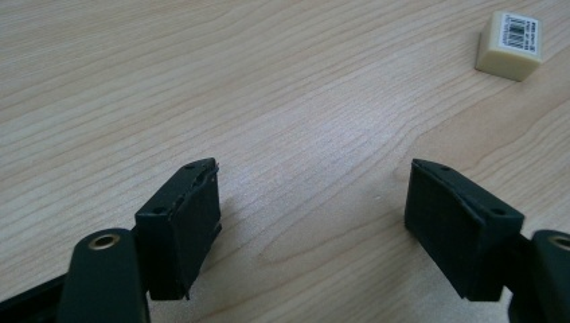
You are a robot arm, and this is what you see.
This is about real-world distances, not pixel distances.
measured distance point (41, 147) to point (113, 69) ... 5 cm
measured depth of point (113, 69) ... 14 cm
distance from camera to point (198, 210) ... 7 cm
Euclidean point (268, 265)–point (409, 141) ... 8 cm
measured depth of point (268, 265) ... 10 cm
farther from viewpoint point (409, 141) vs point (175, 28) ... point (175, 28)
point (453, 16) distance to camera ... 16 cm
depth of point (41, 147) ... 12 cm
